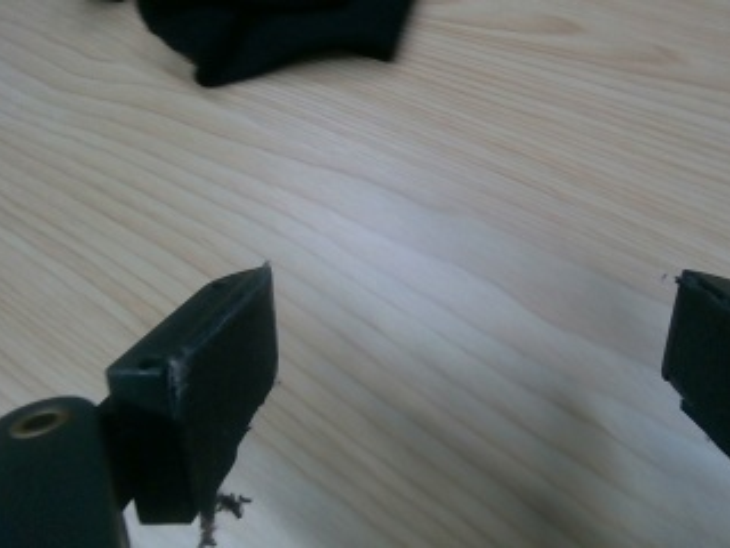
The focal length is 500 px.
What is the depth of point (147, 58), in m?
0.198
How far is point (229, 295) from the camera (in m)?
0.081
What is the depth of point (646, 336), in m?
0.130
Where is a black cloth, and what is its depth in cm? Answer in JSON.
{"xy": [242, 37], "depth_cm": 18.7}
